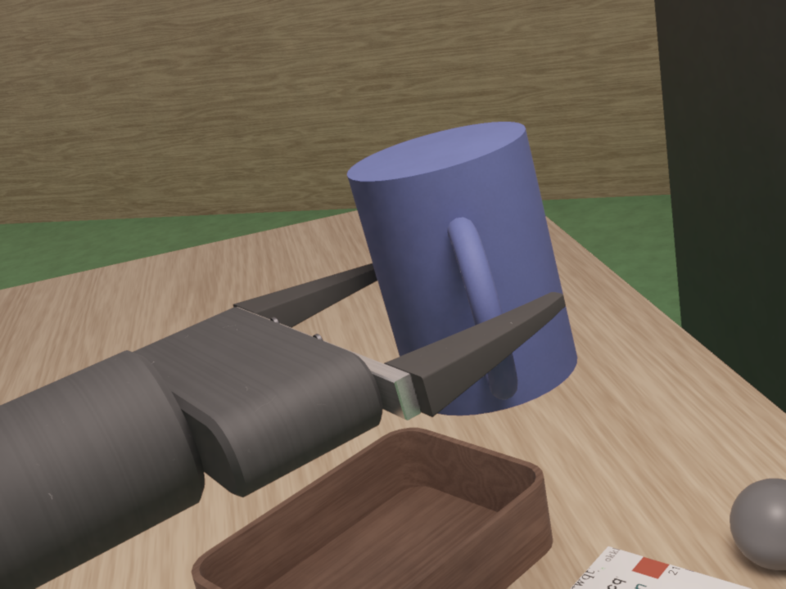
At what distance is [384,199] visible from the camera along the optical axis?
0.375 metres

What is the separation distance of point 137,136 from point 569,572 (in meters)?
3.678

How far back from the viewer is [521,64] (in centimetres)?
335.6

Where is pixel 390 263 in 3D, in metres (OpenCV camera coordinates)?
(-0.001, -0.012, 0.387)

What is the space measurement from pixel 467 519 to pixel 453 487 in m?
0.035

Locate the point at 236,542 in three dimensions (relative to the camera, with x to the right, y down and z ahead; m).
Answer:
(-0.106, 0.169, 0.703)

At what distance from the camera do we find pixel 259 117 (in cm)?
383.6

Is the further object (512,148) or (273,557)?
(273,557)

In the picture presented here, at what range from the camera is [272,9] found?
11.927 feet

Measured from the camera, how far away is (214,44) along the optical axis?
12.426 ft

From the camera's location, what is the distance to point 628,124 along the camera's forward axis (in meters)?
3.295

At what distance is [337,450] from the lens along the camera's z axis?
2.947ft

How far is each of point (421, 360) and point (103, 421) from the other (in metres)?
0.097

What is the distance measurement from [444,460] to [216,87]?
327.6 centimetres

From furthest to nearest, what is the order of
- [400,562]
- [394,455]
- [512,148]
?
[394,455], [400,562], [512,148]

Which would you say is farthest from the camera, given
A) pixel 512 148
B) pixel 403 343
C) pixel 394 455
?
pixel 394 455

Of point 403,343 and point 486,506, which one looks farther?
point 486,506

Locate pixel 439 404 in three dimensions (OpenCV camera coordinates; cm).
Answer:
(1.4, 3.3, 30.9)

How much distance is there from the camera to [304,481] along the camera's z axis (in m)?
0.859

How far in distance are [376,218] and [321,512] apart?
1.377 feet

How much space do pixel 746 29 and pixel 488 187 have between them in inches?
42.10

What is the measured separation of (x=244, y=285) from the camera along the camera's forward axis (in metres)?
1.348
